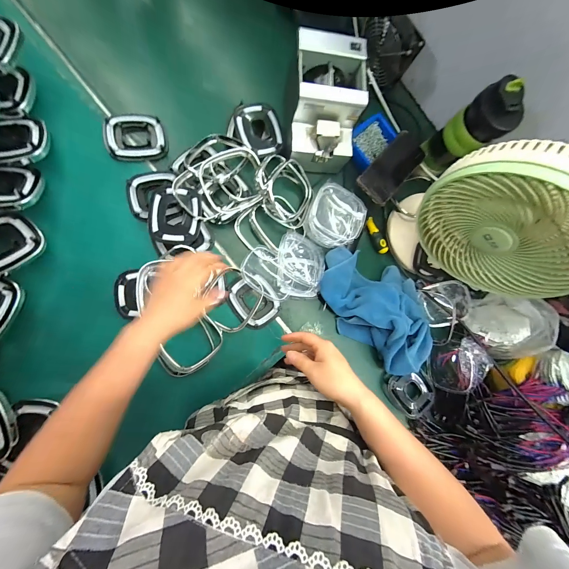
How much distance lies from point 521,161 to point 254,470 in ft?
1.418

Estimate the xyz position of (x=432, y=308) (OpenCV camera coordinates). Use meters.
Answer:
(0.328, 0.054, 0.567)

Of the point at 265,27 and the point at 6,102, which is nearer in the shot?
the point at 6,102

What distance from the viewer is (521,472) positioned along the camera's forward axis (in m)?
0.517

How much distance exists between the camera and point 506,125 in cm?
44.9

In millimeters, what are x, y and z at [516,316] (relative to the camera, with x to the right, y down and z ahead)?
(480, 65, 531)

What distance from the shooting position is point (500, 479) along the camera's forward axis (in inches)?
21.29

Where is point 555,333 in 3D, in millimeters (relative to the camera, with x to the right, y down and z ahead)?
(520, 93, 492)

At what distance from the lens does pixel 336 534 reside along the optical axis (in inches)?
7.48

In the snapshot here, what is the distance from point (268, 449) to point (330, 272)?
34.8cm

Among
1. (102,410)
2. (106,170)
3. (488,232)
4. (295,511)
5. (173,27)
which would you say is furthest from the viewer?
(173,27)

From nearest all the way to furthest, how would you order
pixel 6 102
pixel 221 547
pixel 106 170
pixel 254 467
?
pixel 221 547 → pixel 254 467 → pixel 6 102 → pixel 106 170

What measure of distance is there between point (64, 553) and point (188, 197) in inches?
18.45

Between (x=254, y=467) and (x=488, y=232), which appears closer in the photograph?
(x=254, y=467)

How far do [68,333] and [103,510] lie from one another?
1.574ft

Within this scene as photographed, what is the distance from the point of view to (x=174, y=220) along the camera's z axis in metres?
0.504

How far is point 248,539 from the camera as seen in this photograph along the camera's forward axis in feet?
0.594

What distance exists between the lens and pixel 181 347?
49.5 cm

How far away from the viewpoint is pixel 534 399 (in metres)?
0.515

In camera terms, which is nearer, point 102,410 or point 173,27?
point 102,410

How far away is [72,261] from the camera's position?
52.1 cm

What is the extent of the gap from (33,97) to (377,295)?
726 millimetres

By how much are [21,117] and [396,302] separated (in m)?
0.767
